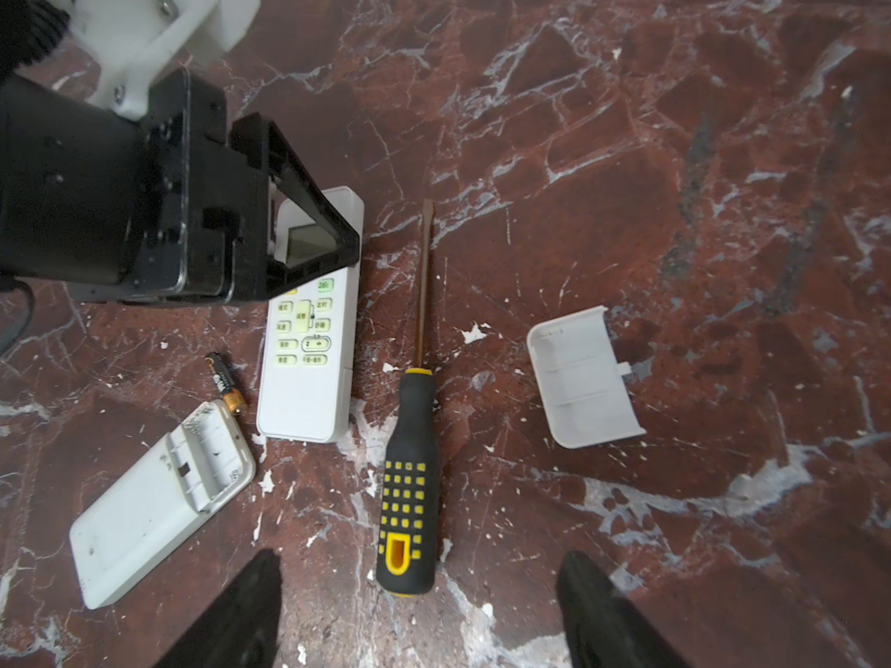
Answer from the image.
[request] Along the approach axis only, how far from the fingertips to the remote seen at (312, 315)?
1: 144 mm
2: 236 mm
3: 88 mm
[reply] 1
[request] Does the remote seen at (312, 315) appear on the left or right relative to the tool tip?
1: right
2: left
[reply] 2
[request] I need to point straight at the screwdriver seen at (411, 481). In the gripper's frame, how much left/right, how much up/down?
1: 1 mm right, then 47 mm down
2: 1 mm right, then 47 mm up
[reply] 1
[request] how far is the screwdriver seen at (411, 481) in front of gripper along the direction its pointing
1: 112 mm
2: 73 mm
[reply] 2
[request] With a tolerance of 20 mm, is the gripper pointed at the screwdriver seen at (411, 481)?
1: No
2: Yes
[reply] 1
